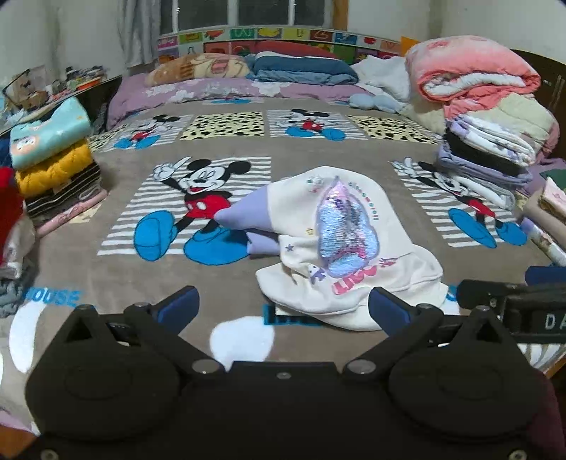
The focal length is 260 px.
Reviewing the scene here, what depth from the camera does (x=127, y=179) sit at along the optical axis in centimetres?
54.0

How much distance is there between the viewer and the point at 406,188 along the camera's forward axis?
1.721 feet

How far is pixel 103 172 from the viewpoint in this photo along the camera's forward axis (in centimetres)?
57.7

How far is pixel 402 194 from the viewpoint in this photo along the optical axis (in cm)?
50.9

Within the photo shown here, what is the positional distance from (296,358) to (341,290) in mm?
98

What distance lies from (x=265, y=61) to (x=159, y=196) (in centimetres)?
104.9

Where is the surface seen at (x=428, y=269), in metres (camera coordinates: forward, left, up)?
(0.298, -0.183, -0.053)

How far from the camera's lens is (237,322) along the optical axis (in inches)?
11.07

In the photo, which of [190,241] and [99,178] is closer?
[190,241]

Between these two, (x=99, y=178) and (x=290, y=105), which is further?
(x=290, y=105)

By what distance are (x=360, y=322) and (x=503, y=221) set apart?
460 millimetres

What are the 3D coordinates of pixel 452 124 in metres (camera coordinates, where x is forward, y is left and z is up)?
(0.525, -0.420, 0.260)

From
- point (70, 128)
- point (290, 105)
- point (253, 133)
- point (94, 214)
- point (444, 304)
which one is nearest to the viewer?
point (444, 304)

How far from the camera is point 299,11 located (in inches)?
51.29

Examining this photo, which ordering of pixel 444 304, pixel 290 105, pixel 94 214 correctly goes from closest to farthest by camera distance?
pixel 444 304, pixel 94 214, pixel 290 105

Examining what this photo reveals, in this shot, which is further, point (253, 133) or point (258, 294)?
point (253, 133)

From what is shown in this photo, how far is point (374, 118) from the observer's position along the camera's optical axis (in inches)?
37.68

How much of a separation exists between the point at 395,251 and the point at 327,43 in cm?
163.1

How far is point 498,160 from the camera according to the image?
1.544ft

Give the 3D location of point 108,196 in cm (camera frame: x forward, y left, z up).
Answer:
(48.4, 38.7, 6.8)

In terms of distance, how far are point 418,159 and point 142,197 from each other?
0.70 metres

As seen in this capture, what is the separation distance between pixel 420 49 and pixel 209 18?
4.282ft

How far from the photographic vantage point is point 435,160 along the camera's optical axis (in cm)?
65.3
